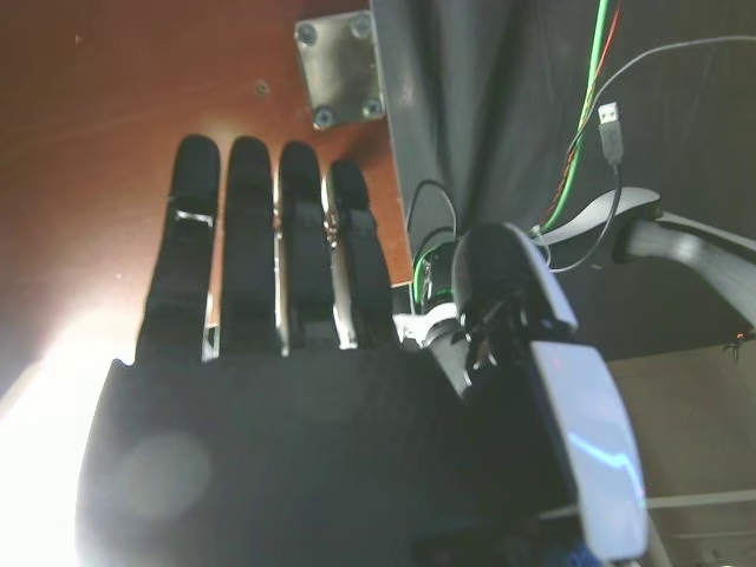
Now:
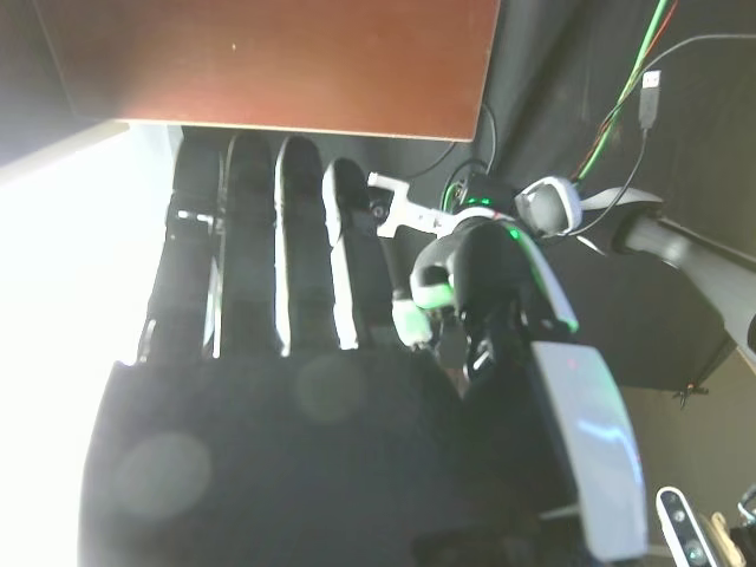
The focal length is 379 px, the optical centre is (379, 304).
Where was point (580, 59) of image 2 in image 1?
[533, 49]
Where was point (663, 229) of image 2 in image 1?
[666, 231]
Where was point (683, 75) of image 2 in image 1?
[651, 33]
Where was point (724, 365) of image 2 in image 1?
out of view
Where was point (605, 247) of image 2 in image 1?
[607, 261]
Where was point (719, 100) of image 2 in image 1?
[699, 47]
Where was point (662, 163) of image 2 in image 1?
[651, 129]
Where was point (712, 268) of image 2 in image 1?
[730, 270]
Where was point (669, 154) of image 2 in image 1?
[656, 118]
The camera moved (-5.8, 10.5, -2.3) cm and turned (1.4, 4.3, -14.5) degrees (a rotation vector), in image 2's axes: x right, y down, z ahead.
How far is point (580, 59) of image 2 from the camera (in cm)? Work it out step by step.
Match in image 1: (533, 49)
Lens distortion: too large to triangulate
Estimated depth ~ 63.9 cm
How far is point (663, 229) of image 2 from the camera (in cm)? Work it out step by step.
Match in image 1: (666, 231)
Lens distortion: too large to triangulate
Estimated depth ~ 48.4 cm
